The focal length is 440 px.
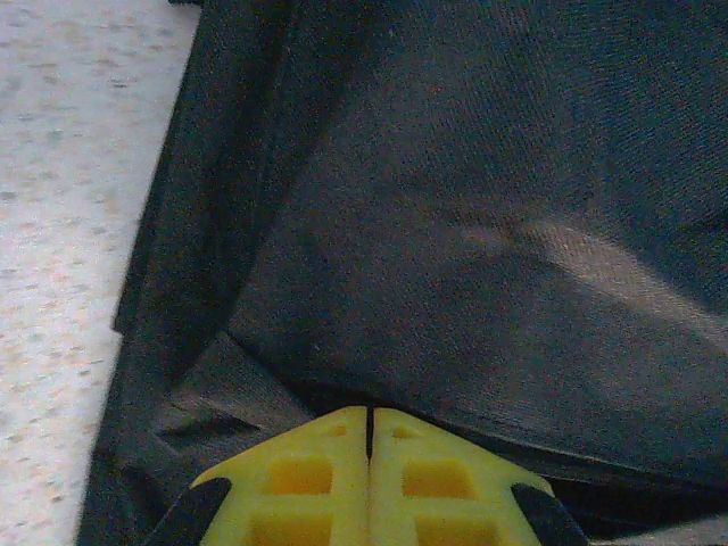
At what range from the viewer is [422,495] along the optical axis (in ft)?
0.234

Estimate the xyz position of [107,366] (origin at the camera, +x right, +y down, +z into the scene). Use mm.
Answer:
(-94, 35, 161)

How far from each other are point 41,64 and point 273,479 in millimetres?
166

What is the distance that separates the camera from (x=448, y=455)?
71mm

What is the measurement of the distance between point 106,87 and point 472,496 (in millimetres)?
176

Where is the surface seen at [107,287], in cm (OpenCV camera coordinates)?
(-9.4, 0.5, 16.1)

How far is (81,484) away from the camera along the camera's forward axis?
0.522ft

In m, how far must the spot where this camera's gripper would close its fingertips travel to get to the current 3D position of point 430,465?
0.025

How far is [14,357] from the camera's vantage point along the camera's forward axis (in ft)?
0.497

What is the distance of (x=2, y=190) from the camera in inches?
5.88

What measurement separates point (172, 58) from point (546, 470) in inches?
7.38

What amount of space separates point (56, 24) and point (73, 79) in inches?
0.74

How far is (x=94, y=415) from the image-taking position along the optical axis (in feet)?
0.526

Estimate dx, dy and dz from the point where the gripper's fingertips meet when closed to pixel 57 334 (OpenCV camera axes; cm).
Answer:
(-11.0, -1.2, 6.3)

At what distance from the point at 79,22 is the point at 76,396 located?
134mm

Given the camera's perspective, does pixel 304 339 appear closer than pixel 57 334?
Yes

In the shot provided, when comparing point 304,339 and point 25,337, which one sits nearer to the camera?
point 304,339

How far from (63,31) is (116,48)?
1.7 cm

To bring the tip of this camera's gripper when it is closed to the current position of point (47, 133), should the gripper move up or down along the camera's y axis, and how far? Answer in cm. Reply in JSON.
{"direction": "up", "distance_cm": 8.3}

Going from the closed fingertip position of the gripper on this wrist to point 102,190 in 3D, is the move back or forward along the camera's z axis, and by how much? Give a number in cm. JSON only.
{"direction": "forward", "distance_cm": 6.7}

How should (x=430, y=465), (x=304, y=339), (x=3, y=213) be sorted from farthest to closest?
(x=3, y=213)
(x=304, y=339)
(x=430, y=465)

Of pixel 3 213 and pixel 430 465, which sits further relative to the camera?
pixel 3 213

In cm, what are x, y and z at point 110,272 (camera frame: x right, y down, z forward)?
(-9.3, 0.0, 16.1)

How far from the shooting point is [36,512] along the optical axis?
0.508 feet

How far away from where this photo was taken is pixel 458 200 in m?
0.104

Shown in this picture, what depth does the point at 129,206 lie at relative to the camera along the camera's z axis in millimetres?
163

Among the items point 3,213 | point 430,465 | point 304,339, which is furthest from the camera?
point 3,213
